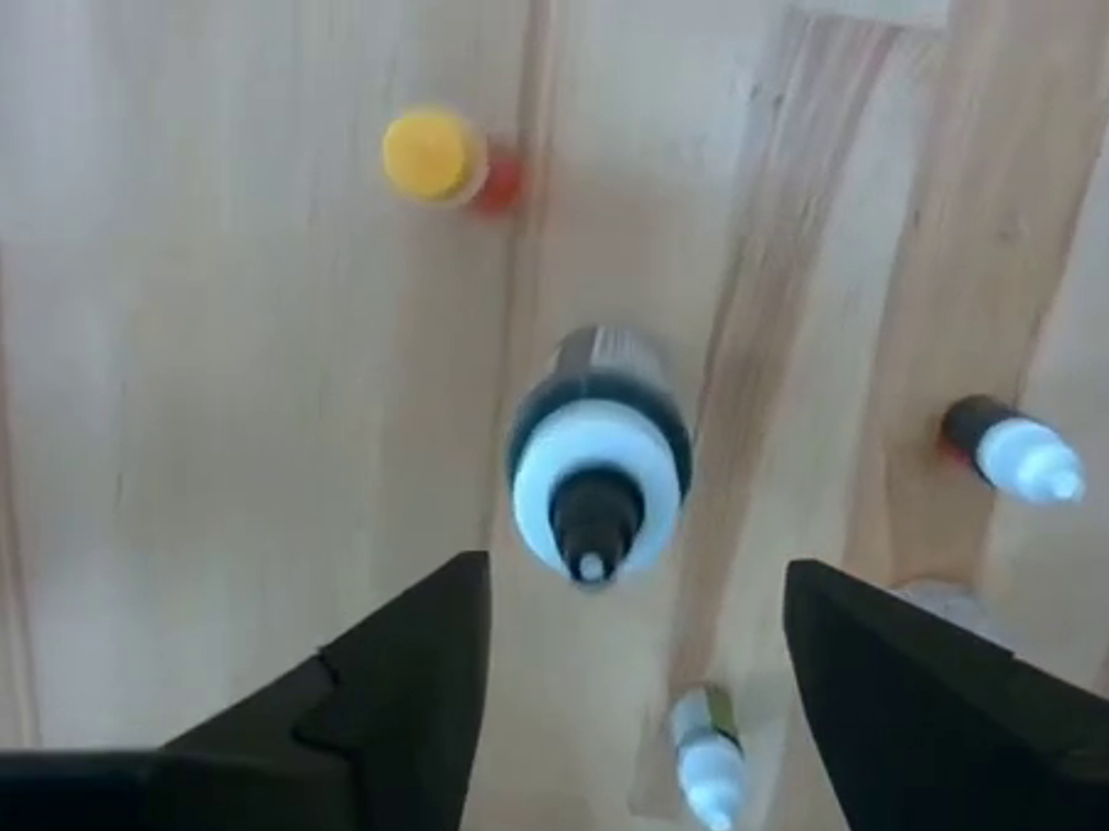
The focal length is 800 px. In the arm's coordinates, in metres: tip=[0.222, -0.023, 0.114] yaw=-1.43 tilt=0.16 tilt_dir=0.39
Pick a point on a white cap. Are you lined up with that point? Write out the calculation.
White cap: at (601, 468)
Going straight down, the gripper lands at: (638, 568)
Offset right in the image: about -0.006 m
Offset up in the image: about 0.014 m
Image right, in the arm's axes = (cos(yaw), sin(yaw)) = (cos(-1.43), sin(-1.43)) = (0.140, -0.990)
Image up, in the arm's axes = (-sin(yaw), cos(yaw)) = (0.990, 0.140)
Move = offset right * image right + offset up * image up = -0.006 * (0.140, -0.990) + 0.014 * (0.990, 0.140) = (0.013, 0.008) m
Goal = tip + move = (0.222, -0.023) + (0.013, 0.008) = (0.235, -0.015) m
Length of the move = sqrt(0.013^2 + 0.008^2) = 0.015 m
Lined up (within 0.02 m)? 0.015 < 0.02, so yes
